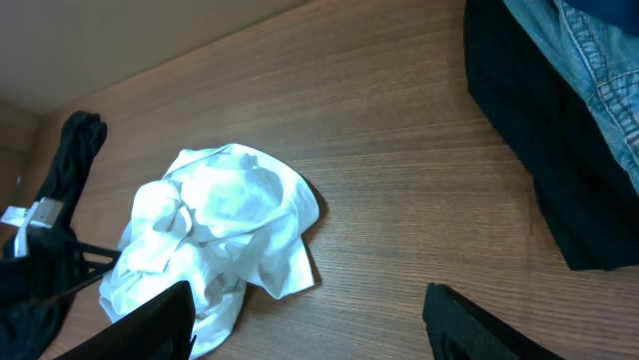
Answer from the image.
Relative to the end effector, the dark cloth @ (533, 108) falls on the right.
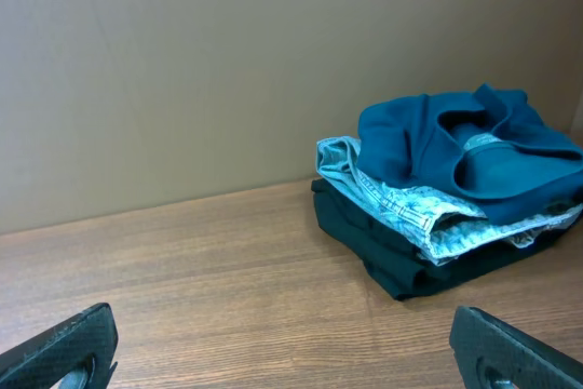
Relative to the end effector, the dark cloth @ (465, 144) falls on the right.
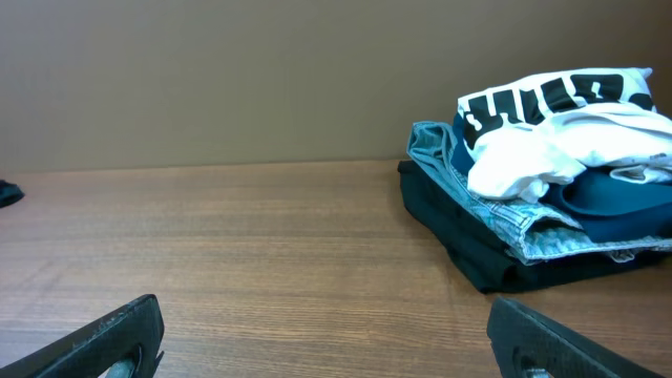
Relative to the end effector, the dark cloth @ (622, 209) falls on the right.
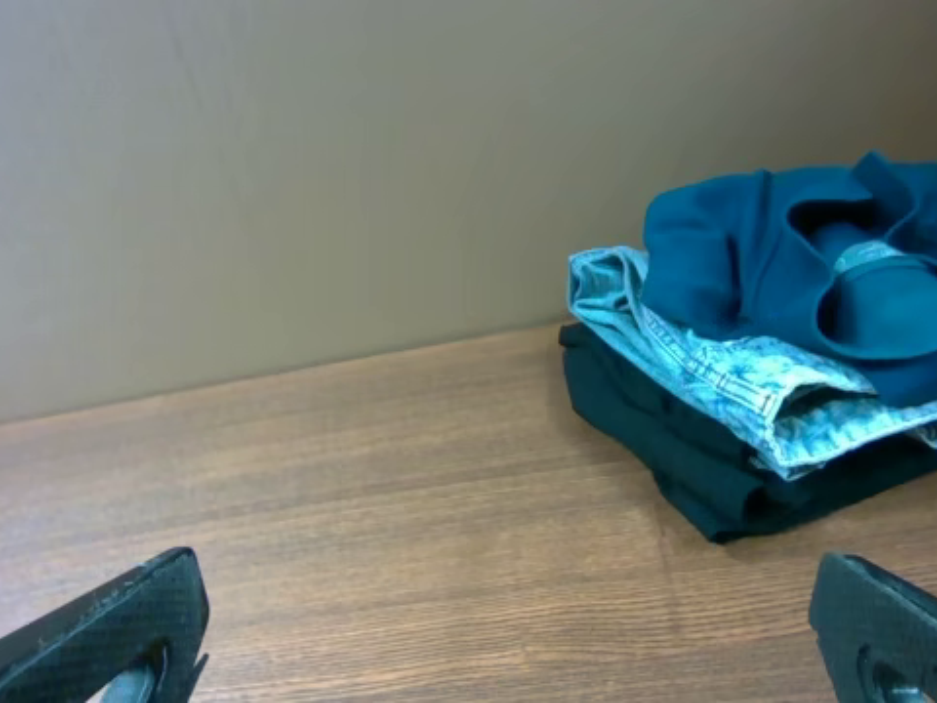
Relative to the end effector, the dark cloth @ (926, 321) falls on the right.
